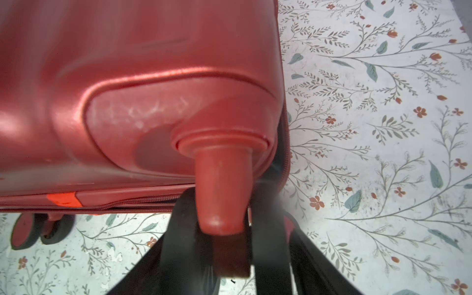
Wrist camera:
Operator: What distance is the wheel at [63, 225] from the camera at? Roughly is fine.
Robot: Approximately 28 centimeters.
Operator: Do you need to move left to be aligned with the wheel at [63, 225]? (yes/no)
Robot: yes
